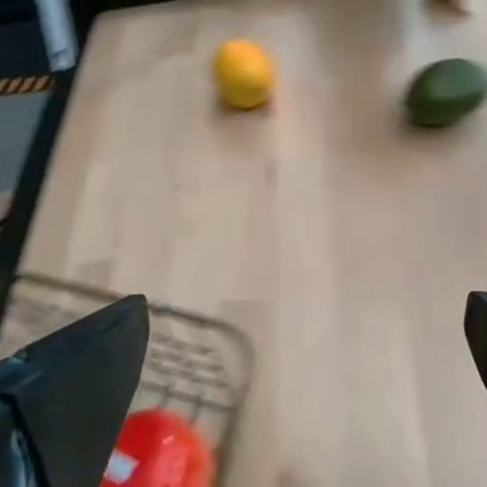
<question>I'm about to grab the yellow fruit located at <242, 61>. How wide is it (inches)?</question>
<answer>Around 2.2 inches</answer>
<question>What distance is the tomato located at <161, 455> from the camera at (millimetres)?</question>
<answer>Around 240 millimetres</answer>
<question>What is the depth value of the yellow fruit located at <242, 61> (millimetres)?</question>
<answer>Around 409 millimetres</answer>
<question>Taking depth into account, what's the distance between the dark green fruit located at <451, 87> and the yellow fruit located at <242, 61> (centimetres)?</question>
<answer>Around 18.5 centimetres</answer>
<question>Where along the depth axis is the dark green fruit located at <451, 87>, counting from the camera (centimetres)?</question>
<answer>Around 36.1 centimetres</answer>
